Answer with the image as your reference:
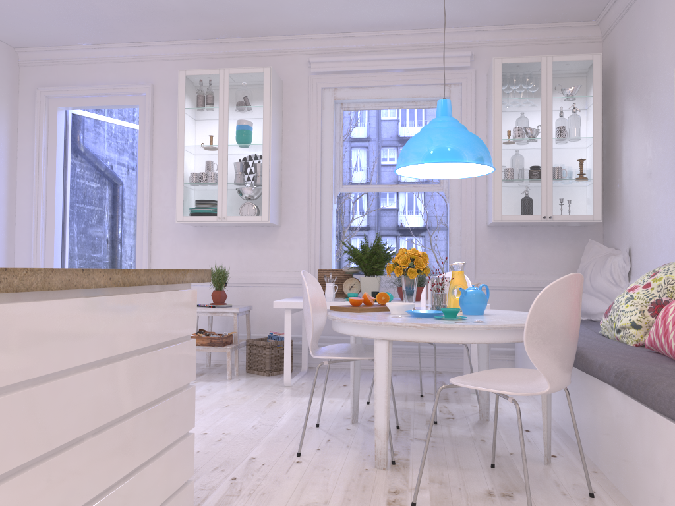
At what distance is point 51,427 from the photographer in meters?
1.18

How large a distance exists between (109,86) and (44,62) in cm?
73

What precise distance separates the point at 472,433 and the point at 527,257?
2268mm

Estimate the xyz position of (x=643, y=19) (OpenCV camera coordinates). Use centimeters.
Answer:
(210, -160, 401)

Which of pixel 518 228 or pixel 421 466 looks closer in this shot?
pixel 421 466

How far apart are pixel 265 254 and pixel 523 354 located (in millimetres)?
2331

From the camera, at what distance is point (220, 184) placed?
4908 millimetres

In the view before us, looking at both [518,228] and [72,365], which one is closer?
[72,365]

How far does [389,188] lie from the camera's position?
206 inches

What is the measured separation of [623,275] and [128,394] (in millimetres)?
3822

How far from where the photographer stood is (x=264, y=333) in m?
5.22

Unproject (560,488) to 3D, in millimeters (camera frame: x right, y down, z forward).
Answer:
(871, 920, 2283)

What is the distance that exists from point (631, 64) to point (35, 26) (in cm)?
486

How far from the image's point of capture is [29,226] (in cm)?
557

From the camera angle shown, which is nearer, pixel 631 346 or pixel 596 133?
pixel 631 346

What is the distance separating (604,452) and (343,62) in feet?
12.5

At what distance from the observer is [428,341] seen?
2.40m

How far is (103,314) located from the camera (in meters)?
1.37

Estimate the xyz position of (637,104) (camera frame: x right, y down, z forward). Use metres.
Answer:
(2.11, -1.04, 4.11)

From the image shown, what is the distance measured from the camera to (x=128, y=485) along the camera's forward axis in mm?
1495

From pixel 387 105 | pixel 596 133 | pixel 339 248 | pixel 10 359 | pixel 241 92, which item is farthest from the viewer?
pixel 339 248

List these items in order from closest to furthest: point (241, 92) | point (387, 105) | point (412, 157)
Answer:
point (412, 157) → point (241, 92) → point (387, 105)

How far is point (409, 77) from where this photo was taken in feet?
16.8
